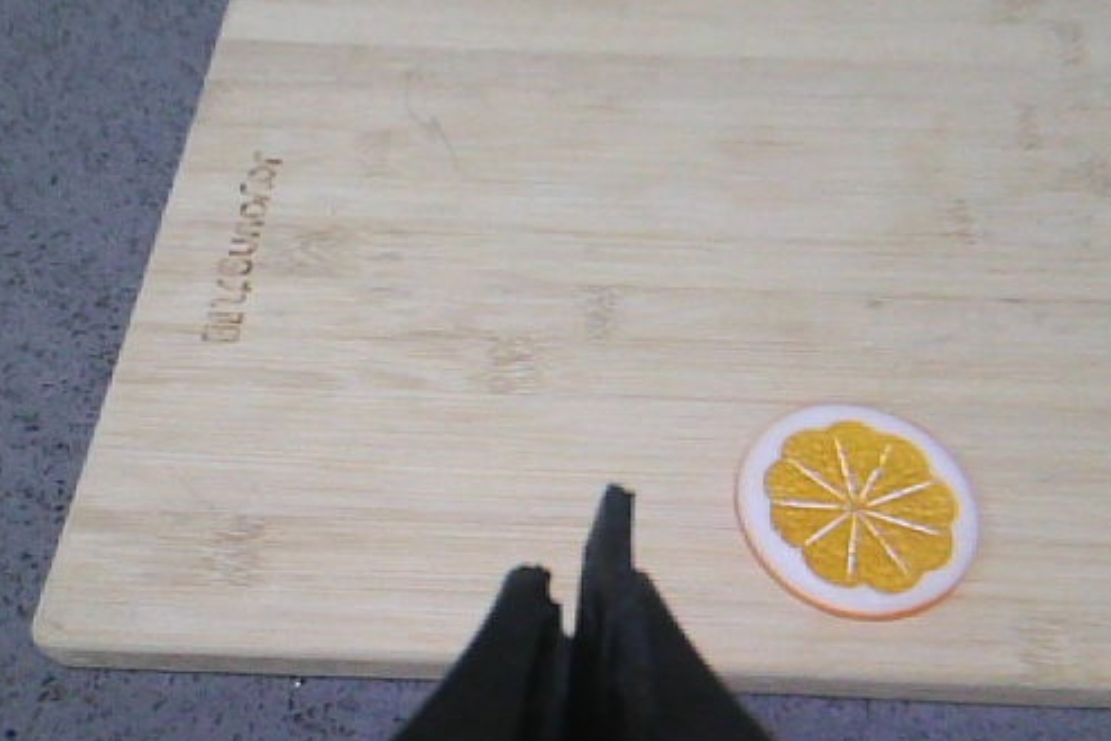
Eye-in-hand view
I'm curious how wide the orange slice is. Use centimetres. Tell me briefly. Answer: To fit around the orange slice, the fingers should spread 5.8 cm.
